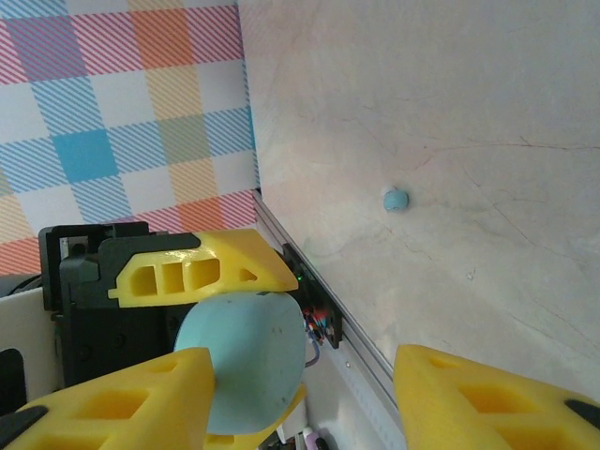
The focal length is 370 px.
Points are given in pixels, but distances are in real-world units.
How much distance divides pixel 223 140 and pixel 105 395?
0.705m

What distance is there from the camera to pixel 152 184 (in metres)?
0.719

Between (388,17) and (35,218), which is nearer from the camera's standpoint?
(388,17)

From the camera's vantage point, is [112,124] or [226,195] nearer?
[112,124]

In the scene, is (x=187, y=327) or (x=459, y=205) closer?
(x=187, y=327)

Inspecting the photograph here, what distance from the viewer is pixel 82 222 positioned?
0.719 meters

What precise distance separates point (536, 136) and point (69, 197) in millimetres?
730

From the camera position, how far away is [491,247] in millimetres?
215

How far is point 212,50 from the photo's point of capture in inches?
25.88

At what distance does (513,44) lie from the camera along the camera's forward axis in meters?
0.173

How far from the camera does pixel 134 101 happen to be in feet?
2.120

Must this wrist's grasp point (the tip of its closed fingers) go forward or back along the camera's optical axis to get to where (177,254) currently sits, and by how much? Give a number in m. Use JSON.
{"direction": "forward", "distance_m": 0.038}

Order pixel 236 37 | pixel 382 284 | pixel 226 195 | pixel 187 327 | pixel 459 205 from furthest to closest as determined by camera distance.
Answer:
pixel 226 195 → pixel 236 37 → pixel 382 284 → pixel 459 205 → pixel 187 327

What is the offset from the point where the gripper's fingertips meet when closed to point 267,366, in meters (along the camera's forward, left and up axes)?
(0.010, 0.009, -0.004)

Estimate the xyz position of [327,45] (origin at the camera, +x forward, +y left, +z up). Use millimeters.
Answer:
(339, -30, 167)

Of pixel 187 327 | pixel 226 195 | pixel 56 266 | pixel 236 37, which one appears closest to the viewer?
pixel 187 327

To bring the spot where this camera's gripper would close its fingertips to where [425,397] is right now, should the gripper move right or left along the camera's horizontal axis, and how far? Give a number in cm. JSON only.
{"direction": "right", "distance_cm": 2.4}

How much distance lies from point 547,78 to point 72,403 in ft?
0.670

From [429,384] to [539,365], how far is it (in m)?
0.180

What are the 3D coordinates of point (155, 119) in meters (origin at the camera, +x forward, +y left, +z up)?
(0.671, 0.257, 0.196)

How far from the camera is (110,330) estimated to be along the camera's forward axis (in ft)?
0.506

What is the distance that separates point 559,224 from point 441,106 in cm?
9.7

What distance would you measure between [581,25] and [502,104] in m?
0.045

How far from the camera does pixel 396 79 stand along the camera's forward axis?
25.9 centimetres

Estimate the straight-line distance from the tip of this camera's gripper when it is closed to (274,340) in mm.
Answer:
16

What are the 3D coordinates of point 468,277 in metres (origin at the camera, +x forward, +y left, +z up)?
(0.239, -0.113, -0.034)

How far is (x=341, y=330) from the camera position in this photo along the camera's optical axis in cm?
48.7
